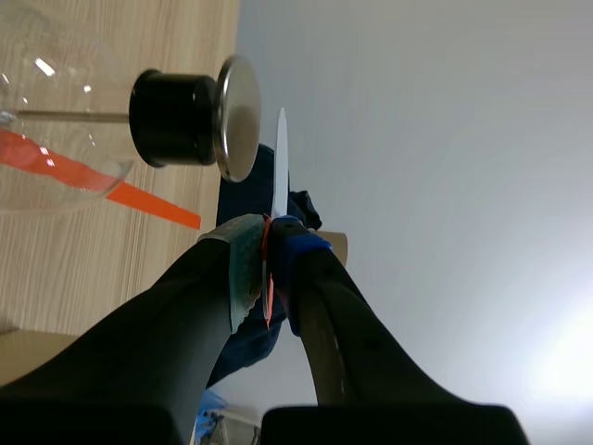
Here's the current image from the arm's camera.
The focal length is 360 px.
In this picture, how far from the camera is point x=285, y=333, in mm? Roughly is fine.
=> 1509 millimetres
Tell me the distance from the camera to point x=6, y=301. Report lengths in mm. Roughly is fine.
=> 216 millimetres
Roughly how far is point x=494, y=120 from point x=559, y=298 in the actual scene, in mm? Roughly is fine.
=> 681 millimetres
So how far is point x=515, y=318 from point x=285, y=333, in mm? Roughly is fine.
=> 860 millimetres
How far away does point x=271, y=102 sit from the point where this was shot, in mm? Roughly is fine.
=> 914 millimetres
Point x=494, y=120 or point x=35, y=89, farther from camera?
=> Point x=494, y=120
Estimate how far from the lens point x=515, y=318 is. Report lengths in mm. Roughly is fine.
=> 1241 millimetres
I'd like to know the distance between point x=271, y=102 and point x=6, y=301. Report lengths in mm. Roughly is fine.
=> 786 millimetres
